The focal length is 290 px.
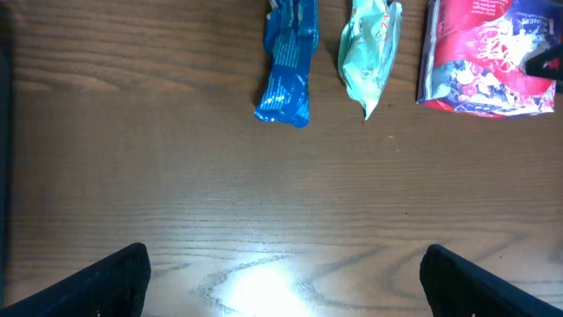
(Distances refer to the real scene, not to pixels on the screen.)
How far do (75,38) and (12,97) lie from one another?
0.079 m

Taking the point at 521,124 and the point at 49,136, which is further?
the point at 521,124

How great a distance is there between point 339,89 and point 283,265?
0.203 metres

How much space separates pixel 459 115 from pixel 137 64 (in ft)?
1.188

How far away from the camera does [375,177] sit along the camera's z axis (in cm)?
32.6

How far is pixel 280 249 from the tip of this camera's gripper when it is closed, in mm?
227

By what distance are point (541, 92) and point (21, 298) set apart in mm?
556

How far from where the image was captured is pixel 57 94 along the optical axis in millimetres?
271

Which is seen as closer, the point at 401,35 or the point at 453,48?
the point at 453,48

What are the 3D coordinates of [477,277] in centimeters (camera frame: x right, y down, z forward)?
(4.8, 3.0, 7.1)

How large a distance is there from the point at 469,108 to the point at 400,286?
216 mm

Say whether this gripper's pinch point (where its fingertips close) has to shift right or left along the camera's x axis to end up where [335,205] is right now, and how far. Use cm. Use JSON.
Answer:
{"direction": "right", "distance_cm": 5.8}

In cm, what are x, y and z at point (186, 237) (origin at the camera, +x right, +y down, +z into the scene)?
(-10.2, 8.1, 29.6)

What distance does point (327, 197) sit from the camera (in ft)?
1.045

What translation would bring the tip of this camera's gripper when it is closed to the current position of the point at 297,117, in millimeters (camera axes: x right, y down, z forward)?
(14, -75, 188)

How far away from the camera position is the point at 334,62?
312 millimetres

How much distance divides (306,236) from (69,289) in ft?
0.880

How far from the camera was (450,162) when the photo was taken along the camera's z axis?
340 millimetres

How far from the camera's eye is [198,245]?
29.9cm

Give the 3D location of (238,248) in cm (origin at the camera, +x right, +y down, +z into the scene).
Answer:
(-4.9, 9.6, 30.5)

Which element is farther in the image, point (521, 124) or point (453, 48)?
point (521, 124)

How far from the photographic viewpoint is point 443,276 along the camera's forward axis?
84 mm

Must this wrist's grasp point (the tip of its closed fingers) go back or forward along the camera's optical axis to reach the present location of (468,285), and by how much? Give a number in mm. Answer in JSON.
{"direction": "back", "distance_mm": 22}

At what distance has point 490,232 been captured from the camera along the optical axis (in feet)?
1.158

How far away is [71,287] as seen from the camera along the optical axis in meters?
0.065
